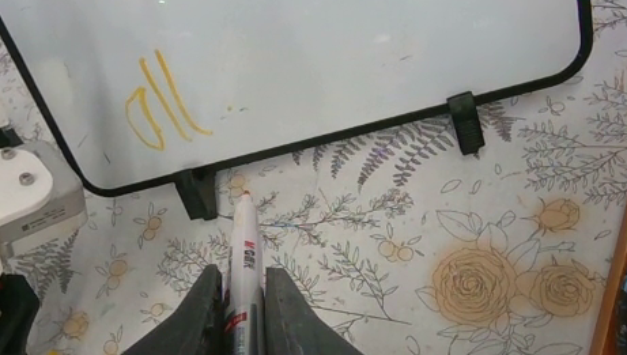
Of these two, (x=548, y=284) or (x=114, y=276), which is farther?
(x=114, y=276)

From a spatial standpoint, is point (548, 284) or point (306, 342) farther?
point (548, 284)

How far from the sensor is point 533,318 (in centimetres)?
29.3

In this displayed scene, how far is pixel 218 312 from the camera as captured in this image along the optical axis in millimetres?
115

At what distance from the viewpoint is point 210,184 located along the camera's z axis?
357mm

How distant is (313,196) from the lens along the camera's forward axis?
35.4 cm

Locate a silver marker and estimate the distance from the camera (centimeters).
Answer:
[241,327], 12.0 centimeters

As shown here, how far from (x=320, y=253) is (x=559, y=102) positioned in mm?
156

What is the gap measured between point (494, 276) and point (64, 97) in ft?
0.85

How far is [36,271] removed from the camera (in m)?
0.38

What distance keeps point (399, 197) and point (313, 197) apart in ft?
0.17

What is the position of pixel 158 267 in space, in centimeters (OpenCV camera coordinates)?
(-9.7, 5.6, 35.8)

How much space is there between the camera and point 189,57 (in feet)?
1.05

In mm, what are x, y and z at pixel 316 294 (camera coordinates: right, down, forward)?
(1, 65, 325)

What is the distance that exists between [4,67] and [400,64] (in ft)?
1.17

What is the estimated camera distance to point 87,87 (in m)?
0.33

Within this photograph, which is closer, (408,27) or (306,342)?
(306,342)

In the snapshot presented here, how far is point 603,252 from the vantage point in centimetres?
30.0
